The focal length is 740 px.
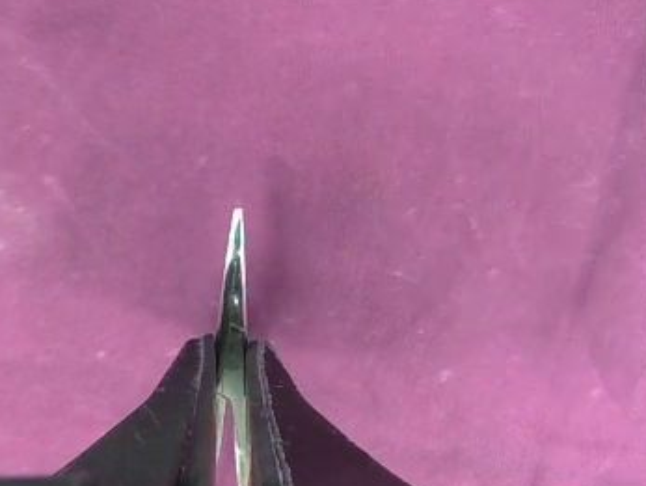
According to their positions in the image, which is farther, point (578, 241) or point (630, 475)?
point (630, 475)

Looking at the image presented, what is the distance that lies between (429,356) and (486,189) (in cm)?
4.3

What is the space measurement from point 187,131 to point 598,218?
0.269 feet

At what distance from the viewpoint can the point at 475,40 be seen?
0.128m

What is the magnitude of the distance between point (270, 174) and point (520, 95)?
0.046 metres

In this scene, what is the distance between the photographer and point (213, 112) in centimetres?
13.0

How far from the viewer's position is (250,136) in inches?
5.24

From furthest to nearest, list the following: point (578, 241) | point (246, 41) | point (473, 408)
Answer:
1. point (473, 408)
2. point (578, 241)
3. point (246, 41)

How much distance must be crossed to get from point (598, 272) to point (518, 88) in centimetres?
4.7

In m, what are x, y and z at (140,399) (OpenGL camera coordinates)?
(-0.043, -0.036, -0.166)

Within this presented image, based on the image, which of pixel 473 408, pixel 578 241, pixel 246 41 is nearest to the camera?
pixel 246 41

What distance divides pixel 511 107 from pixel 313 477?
8.2cm

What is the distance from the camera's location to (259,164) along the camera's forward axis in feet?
0.448

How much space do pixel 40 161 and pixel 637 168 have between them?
0.112 meters

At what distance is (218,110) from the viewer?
0.130 meters

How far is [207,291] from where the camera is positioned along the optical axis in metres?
0.151

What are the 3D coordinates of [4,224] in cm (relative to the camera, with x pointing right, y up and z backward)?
(-6.2, 0.4, -13.8)

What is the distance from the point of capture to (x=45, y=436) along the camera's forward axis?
17.0 centimetres

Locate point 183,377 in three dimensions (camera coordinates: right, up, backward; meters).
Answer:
(-0.023, -0.022, -0.117)

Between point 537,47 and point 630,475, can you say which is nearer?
point 537,47

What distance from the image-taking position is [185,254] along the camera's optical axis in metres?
0.146

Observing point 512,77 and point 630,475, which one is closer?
point 512,77

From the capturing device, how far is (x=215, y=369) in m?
0.132
